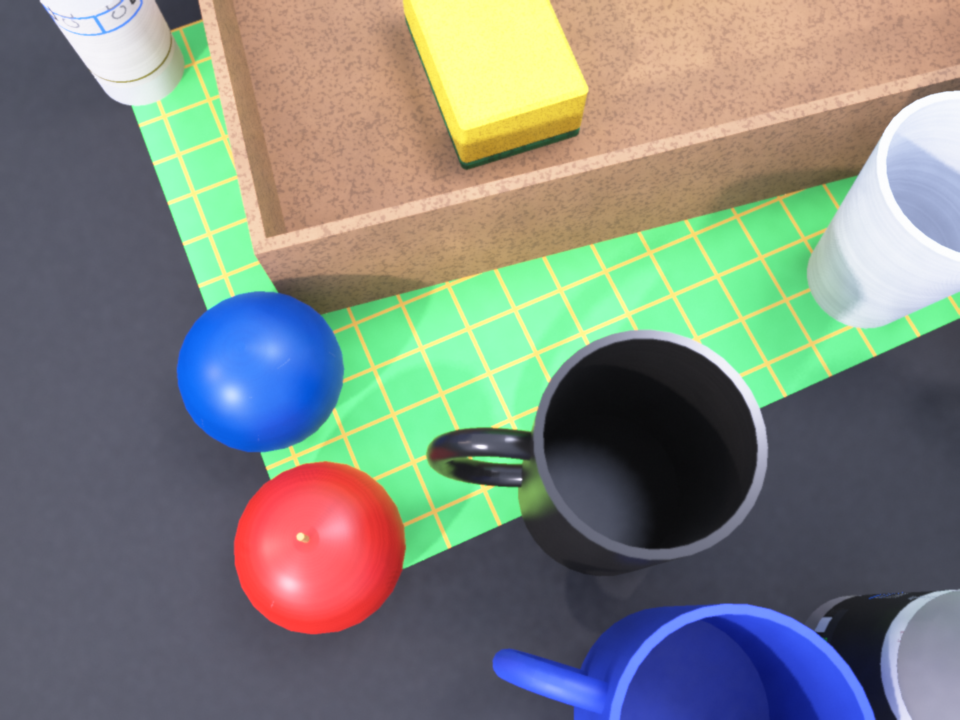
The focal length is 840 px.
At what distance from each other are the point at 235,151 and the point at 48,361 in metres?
0.14

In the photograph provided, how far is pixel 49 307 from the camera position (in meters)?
0.39

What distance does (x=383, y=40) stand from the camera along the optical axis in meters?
0.43

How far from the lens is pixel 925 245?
295 mm

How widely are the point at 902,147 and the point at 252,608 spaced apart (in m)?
0.33

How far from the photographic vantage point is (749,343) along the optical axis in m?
0.39

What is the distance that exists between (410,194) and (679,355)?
0.18 m

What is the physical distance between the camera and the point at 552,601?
353 millimetres

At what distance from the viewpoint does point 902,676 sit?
259mm

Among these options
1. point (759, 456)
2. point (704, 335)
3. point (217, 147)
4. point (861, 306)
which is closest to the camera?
point (759, 456)

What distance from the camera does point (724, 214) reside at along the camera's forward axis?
405mm

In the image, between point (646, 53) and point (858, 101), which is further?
point (646, 53)

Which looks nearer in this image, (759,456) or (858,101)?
(759,456)

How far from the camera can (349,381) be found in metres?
0.38

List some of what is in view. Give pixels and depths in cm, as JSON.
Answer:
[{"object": "ball", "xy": [260, 371], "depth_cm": 31.5}]

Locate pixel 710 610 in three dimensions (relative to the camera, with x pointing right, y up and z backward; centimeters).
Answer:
(7.2, -7.8, -26.0)

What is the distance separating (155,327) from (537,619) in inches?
8.57

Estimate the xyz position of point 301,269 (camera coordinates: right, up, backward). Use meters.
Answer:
(-0.073, 0.037, -0.340)
